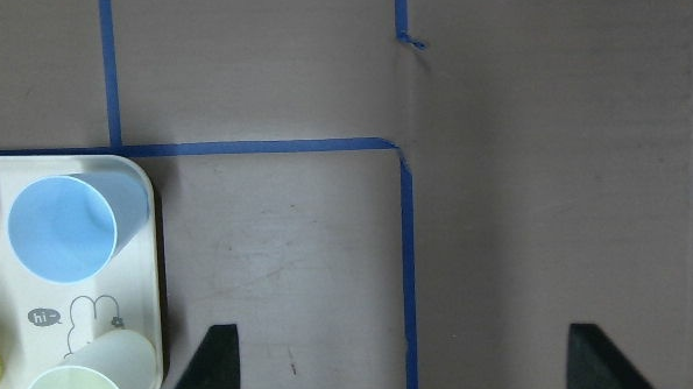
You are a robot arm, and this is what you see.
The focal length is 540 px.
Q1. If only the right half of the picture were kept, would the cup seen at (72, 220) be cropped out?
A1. yes

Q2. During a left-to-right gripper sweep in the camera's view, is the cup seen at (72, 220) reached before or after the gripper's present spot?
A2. before

